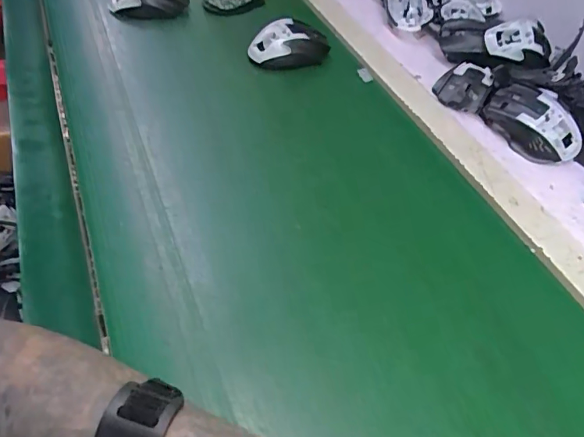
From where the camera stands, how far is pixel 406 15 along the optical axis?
0.762 metres

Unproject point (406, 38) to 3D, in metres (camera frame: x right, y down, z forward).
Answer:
(0.185, -0.291, 0.755)

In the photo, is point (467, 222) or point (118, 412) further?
point (467, 222)

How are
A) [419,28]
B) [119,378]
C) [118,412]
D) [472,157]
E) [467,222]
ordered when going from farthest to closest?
[419,28]
[472,157]
[467,222]
[119,378]
[118,412]

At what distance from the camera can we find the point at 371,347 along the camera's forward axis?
15.85 inches

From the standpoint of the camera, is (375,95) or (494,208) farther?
(375,95)

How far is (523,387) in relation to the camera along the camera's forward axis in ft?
1.245

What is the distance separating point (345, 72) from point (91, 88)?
1.106ft

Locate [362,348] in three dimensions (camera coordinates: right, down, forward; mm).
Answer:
(61, 113, 402)

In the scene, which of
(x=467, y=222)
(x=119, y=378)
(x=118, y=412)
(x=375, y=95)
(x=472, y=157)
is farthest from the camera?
(x=375, y=95)

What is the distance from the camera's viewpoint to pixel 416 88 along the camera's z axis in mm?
656

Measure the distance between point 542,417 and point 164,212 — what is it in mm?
371

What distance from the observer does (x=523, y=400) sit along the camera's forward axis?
1.230ft

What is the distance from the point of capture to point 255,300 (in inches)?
16.36

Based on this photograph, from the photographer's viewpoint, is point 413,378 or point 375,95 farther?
point 375,95

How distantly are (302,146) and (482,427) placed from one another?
323 millimetres

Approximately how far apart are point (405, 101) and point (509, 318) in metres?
0.333

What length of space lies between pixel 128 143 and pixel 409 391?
38.2 centimetres

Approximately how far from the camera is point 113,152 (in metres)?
0.504

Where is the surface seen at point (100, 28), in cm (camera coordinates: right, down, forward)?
(-28.6, -28.4, 69.6)

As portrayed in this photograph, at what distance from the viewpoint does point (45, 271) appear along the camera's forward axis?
1.323 feet

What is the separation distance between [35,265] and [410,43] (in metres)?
0.626

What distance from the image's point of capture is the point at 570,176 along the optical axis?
55.3 centimetres
